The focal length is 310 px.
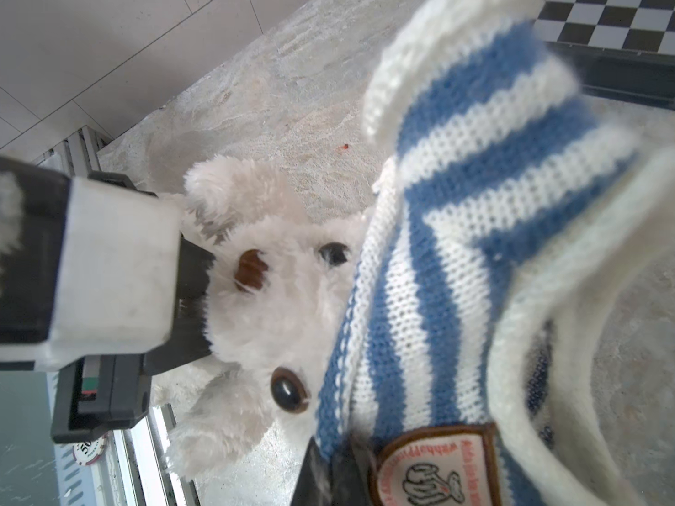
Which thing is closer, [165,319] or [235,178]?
[165,319]

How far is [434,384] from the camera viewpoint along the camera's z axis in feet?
0.237

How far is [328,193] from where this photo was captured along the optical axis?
1.217 ft

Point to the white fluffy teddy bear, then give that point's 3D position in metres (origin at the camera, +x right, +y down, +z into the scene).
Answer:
[279, 323], at (-0.022, 0.025, 0.114)

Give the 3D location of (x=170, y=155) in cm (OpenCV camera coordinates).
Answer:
(-25.1, -13.3, 45.8)

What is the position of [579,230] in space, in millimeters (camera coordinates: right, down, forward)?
(43, -3, 58)

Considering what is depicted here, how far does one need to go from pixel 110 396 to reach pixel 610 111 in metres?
0.466

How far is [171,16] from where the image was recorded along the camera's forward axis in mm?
505

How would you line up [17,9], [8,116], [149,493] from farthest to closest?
1. [8,116]
2. [17,9]
3. [149,493]

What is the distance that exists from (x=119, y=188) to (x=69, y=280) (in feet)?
0.066

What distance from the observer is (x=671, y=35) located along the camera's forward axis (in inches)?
12.49

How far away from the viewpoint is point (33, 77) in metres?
0.459

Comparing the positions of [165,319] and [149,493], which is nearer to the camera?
[165,319]

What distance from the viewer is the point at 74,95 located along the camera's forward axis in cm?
49.8

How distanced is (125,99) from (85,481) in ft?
1.783

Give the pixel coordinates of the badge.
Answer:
(435,484)

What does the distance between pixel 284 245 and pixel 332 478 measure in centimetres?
8.2

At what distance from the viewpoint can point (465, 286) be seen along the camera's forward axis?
0.211 feet

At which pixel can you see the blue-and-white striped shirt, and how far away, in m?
(459,229), 0.062 m

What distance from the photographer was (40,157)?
524 mm
